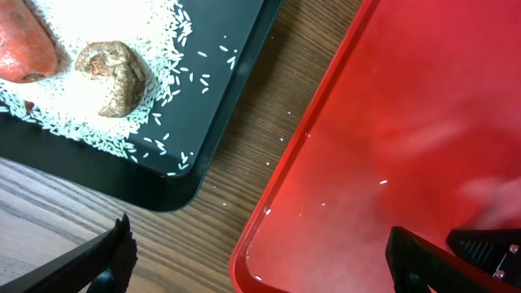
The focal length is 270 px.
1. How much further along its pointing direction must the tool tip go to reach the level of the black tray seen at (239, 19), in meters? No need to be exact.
0.13 m.
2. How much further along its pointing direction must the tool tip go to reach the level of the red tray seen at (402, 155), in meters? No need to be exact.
0.13 m.
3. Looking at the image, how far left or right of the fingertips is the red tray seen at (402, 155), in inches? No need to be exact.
Right: 5 in.
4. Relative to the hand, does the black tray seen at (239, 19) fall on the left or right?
Left.
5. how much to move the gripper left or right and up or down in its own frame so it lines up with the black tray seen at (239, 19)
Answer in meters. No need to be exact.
Left: 0.01 m, then up: 0.07 m.
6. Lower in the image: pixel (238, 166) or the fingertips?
The fingertips.
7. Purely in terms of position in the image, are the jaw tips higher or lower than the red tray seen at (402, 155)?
Lower.
